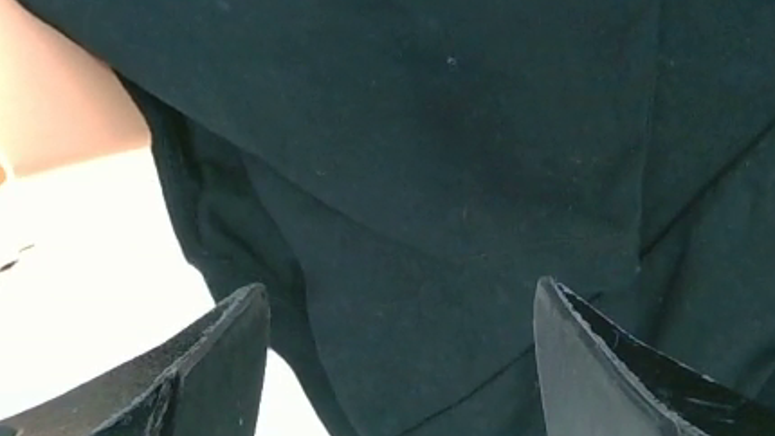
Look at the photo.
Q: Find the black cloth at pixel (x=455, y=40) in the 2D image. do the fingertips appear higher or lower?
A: lower
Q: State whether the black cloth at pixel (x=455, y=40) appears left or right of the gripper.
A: right
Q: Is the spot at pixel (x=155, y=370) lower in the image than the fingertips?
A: yes
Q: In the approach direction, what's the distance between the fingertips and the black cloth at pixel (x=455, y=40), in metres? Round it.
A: 0.10
